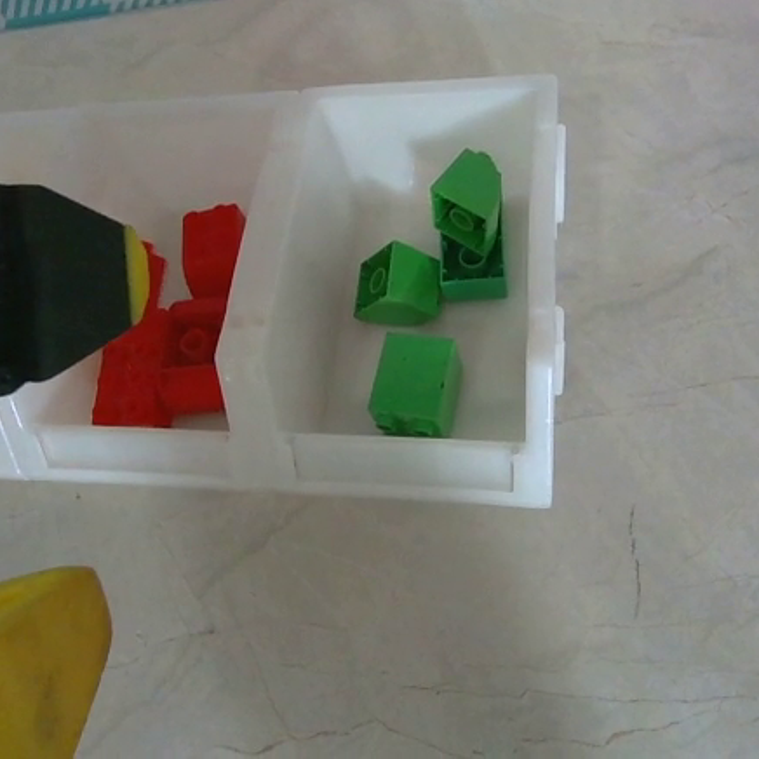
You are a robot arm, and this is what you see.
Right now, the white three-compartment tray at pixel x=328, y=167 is 27 centimetres from the gripper tips.
